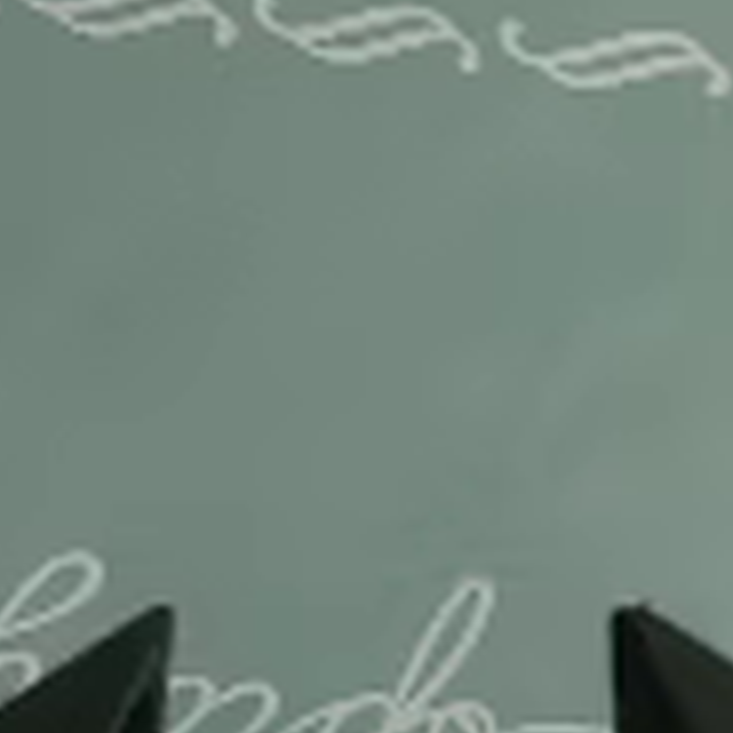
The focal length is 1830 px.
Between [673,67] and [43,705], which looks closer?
[43,705]

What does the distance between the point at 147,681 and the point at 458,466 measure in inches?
4.67

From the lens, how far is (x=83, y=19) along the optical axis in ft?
0.867

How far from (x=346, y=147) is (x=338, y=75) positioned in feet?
0.036

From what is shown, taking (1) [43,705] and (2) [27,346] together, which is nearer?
(1) [43,705]

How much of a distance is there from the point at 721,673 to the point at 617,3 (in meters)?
0.111

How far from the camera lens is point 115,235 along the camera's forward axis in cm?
27.9

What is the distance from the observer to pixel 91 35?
265 mm

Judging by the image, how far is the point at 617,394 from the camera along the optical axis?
11.03 inches

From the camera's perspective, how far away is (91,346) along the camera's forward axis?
0.944ft

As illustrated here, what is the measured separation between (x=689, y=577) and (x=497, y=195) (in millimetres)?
72

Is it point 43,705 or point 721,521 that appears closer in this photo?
point 43,705

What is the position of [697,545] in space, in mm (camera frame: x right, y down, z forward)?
(52, 28, 290)

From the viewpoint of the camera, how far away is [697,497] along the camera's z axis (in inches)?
11.28

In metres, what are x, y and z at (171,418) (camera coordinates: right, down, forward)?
(-0.031, 0.008, 0.292)

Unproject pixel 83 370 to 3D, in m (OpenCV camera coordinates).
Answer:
(-0.045, 0.001, 0.290)

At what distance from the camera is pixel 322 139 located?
0.878 ft

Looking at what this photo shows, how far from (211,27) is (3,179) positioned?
41 mm

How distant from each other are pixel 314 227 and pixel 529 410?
0.145ft

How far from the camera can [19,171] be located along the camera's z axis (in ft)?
0.905

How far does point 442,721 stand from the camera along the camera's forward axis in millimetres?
312
